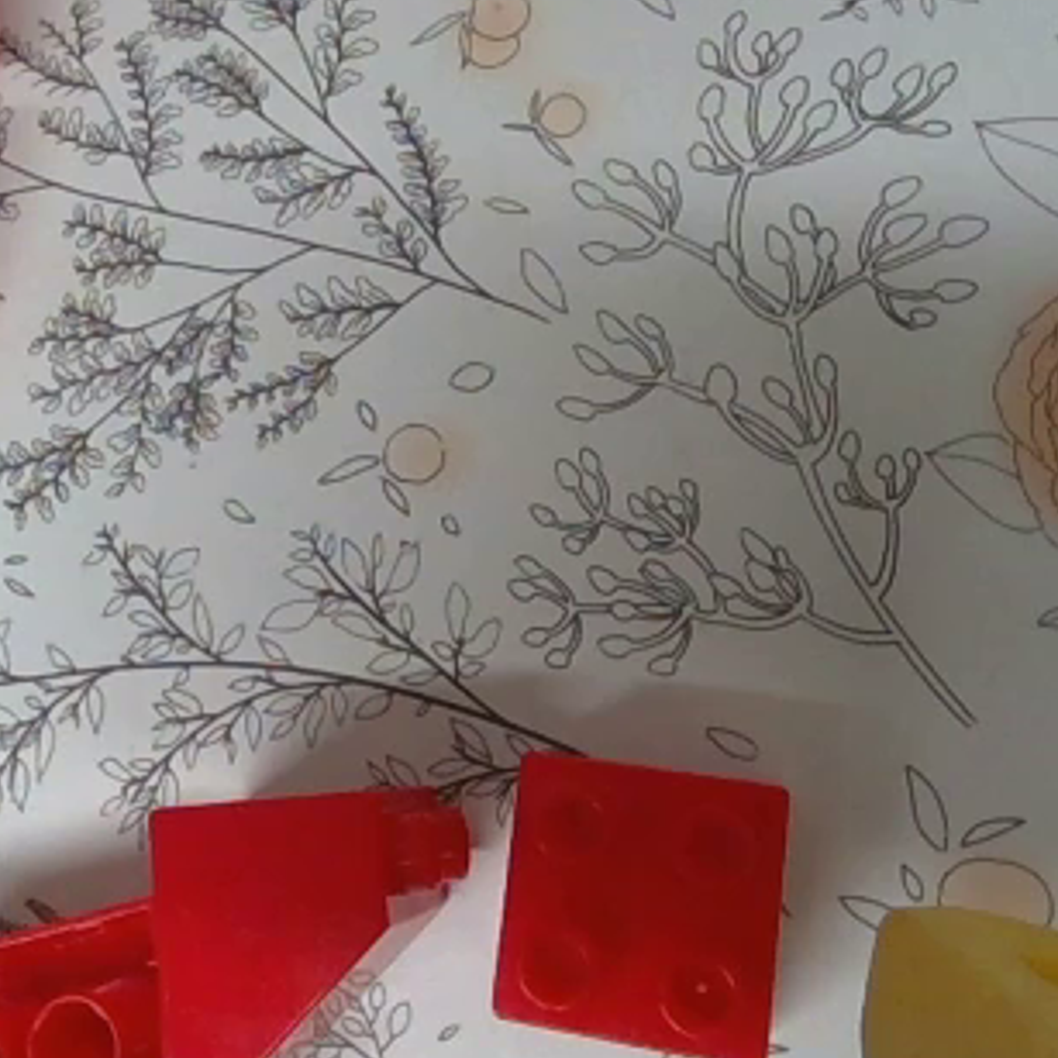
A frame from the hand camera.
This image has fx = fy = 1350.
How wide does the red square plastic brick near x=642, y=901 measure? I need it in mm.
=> 31 mm
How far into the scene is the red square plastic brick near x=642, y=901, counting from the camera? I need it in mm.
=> 155 mm
